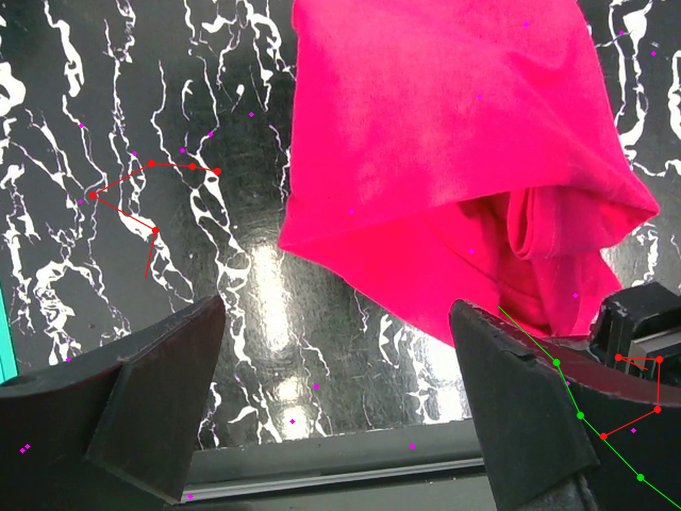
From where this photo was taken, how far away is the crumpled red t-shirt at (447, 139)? 20.3 centimeters
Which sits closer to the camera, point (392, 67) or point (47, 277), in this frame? point (392, 67)
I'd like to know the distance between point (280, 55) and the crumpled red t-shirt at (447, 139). 15.1 centimeters
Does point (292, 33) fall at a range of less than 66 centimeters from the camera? yes
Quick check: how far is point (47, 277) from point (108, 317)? 5.5 centimeters
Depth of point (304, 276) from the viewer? 29.8 centimeters
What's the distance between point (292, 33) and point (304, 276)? 16.9 centimeters
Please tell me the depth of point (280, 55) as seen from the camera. 28.7 centimeters
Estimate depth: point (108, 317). 30.9 centimeters
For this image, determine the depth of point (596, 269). 26.1 centimeters
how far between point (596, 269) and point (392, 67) 17.9 centimeters
